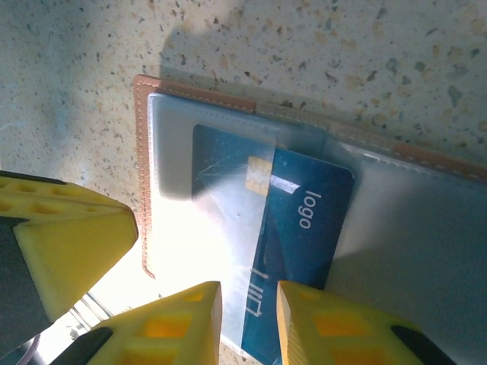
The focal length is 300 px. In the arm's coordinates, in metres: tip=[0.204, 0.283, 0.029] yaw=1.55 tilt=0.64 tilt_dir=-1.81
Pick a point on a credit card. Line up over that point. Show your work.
Credit card: pixel (304, 220)
Where the gripper would land: (269, 276)
Gap right in the picture ≈ 0.011 m
Gap up in the picture ≈ 0.024 m
Picture right, in the arm's axes = (cos(yaw), sin(yaw)) = (cos(1.55), sin(1.55)) = (0.021, 1.000)
Picture up, in the arm's axes = (-sin(yaw), cos(yaw)) = (-1.000, 0.021)
Move = gap right × picture right + gap up × picture up = 0.011 × (0.021, 1.000) + 0.024 × (-1.000, 0.021) = (-0.024, 0.012) m
Goal = tip + move = (0.204, 0.283) + (-0.024, 0.012) = (0.180, 0.295) m
Length of the move = √((-0.024)² + 0.012²) = 0.027 m
Lined up to begin with (within 0.02 m)? 0.027 ≥ 0.02, so no
